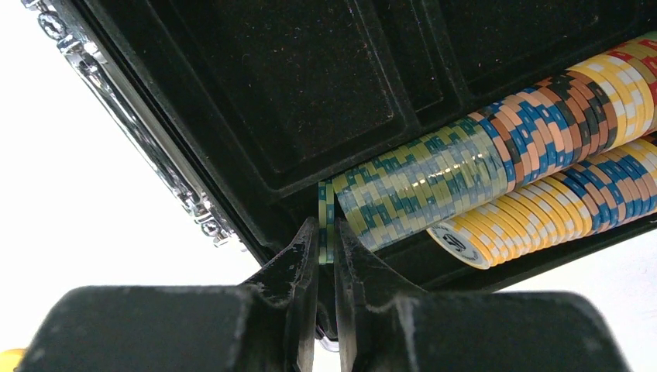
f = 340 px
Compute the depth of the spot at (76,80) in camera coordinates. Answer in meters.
0.152
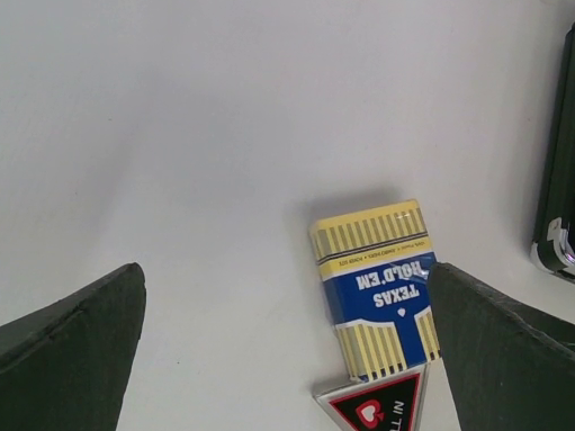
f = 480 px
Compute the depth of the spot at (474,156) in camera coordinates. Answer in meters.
0.336
